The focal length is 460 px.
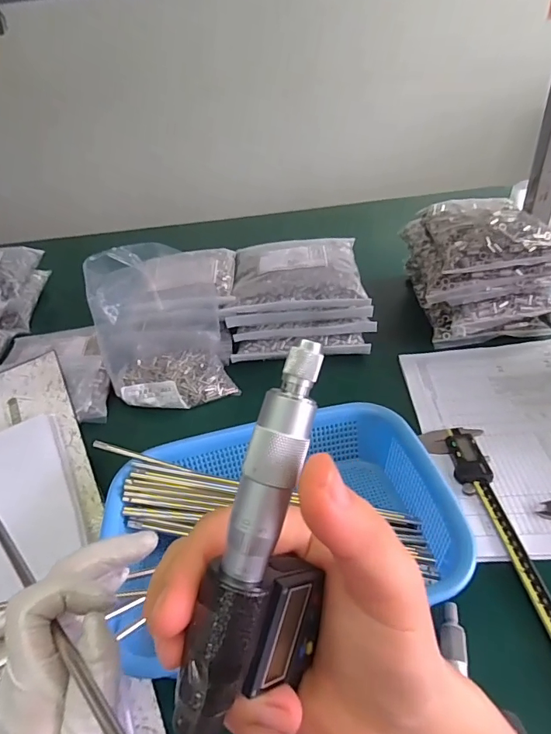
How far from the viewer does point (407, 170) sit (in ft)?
3.85

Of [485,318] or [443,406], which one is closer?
[443,406]

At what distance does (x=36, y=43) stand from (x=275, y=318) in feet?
4.67

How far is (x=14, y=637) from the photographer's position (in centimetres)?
20.0

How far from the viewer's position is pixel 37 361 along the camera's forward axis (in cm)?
62.2

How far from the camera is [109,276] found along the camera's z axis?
527mm

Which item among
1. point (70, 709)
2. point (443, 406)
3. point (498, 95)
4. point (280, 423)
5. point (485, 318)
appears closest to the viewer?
point (280, 423)

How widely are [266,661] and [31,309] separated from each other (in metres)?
0.83

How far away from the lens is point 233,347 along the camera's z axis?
2.141ft

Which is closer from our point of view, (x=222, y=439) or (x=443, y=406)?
(x=222, y=439)

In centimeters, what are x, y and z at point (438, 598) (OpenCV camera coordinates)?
(11.5, 16.4, 32.3)

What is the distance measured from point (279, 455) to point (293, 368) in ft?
0.09

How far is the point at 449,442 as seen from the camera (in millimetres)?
493

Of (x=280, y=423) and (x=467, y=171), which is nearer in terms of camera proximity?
(x=280, y=423)

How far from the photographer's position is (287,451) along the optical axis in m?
0.14

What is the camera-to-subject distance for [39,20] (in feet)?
4.56

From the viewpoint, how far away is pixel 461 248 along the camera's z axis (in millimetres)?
572

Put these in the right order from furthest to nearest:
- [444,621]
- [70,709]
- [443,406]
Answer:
[443,406] → [444,621] → [70,709]

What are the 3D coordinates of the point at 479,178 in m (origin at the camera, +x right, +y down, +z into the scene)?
(0.491, -0.453, 1.098)

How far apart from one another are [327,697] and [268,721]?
24mm

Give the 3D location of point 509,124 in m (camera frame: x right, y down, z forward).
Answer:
(0.526, -0.546, 1.030)

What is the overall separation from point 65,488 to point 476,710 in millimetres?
446

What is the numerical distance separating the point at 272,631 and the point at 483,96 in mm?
1232
